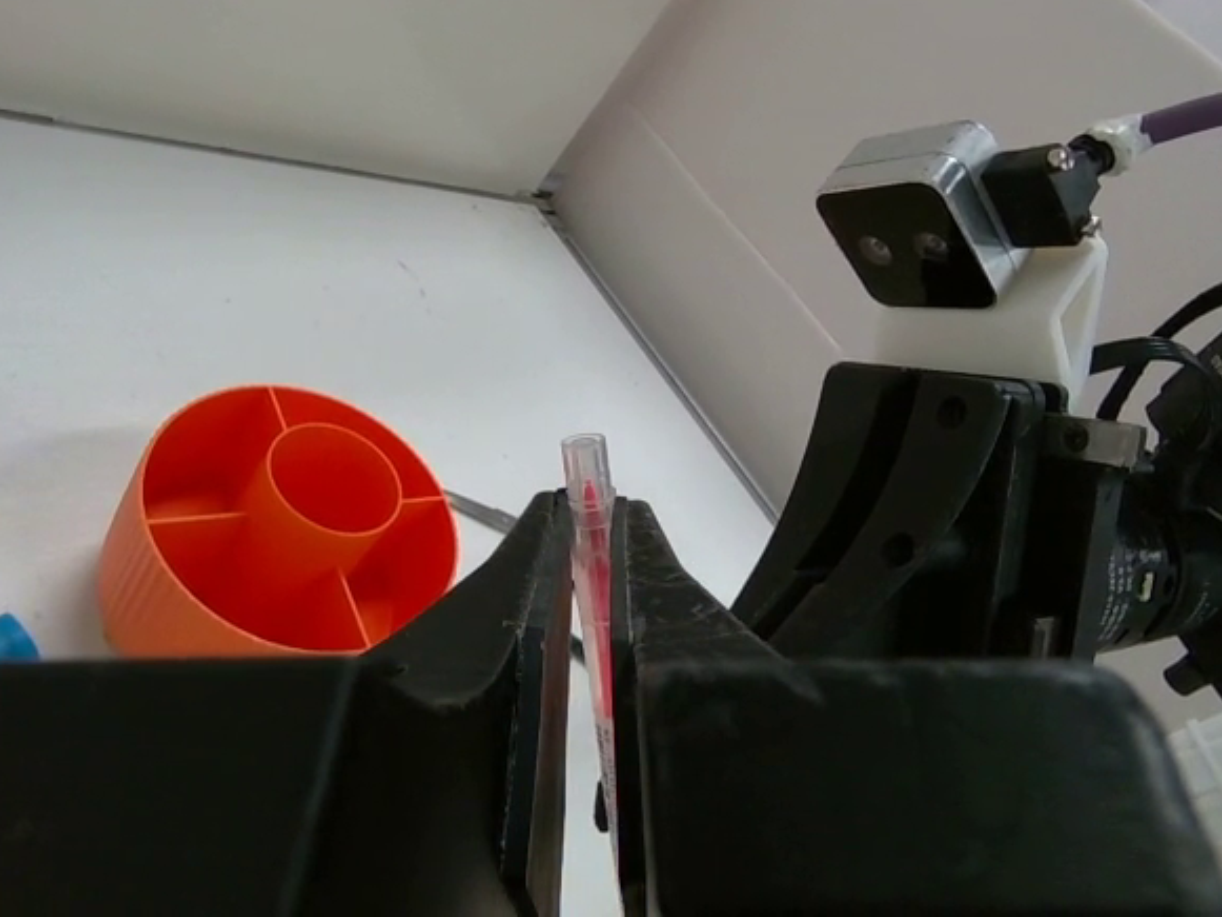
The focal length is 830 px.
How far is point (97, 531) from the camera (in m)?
0.40
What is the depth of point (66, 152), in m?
0.56
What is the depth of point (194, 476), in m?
0.40
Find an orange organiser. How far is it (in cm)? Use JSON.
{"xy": [165, 592], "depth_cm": 31.9}
